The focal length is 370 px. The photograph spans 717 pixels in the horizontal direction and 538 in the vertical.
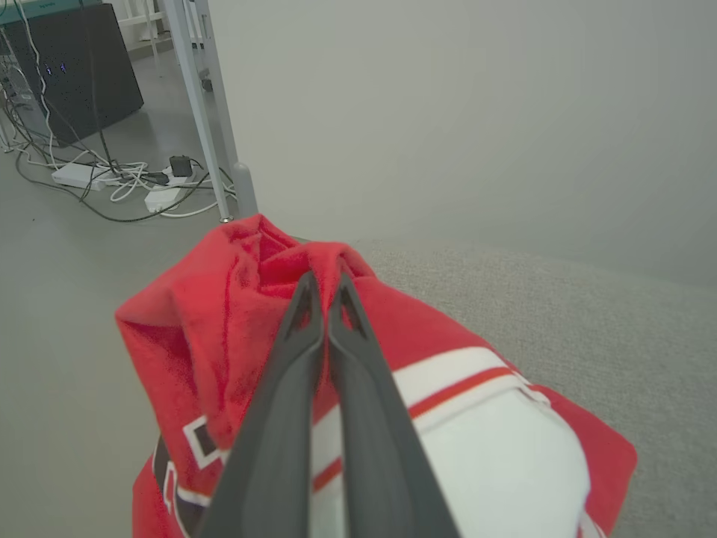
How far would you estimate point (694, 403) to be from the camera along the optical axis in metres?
0.225

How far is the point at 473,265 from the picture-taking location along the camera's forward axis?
0.329 metres

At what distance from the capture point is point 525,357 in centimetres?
25.2

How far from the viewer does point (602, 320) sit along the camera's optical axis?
0.278 m

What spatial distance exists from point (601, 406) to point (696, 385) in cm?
6.8

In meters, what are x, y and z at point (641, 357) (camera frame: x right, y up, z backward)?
(0.188, -0.059, -0.251)

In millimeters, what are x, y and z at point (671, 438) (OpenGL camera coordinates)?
(173, -94, -209)

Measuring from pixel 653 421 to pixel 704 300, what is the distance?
14.0 cm

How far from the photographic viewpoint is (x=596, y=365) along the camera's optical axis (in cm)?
24.7

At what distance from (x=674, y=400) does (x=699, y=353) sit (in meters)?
0.052

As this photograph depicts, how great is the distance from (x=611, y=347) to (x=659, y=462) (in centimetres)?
7.8

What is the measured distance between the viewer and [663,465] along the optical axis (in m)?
0.198

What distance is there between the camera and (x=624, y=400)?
0.745 feet

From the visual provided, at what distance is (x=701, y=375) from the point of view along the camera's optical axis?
9.44 inches
